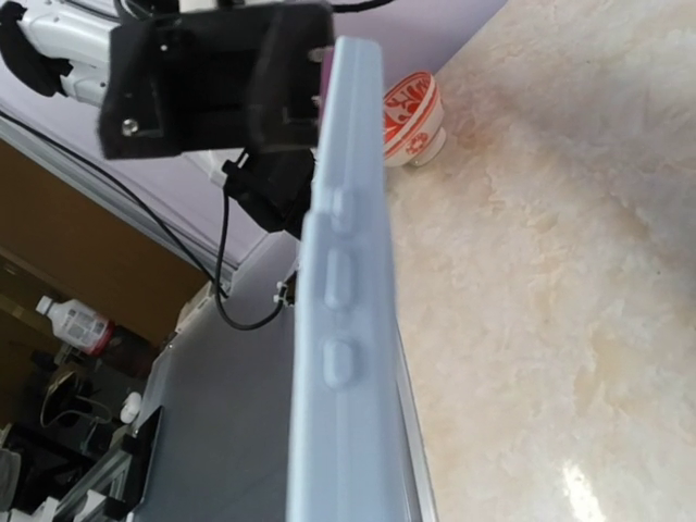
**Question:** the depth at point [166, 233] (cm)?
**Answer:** 79.3

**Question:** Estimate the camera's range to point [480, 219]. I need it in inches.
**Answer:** 17.1

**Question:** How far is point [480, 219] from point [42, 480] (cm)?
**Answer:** 336.9

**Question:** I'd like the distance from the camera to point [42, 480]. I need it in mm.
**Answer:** 2902

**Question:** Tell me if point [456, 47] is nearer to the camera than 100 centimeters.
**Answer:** Yes

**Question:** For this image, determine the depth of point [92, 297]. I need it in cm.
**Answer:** 161.8

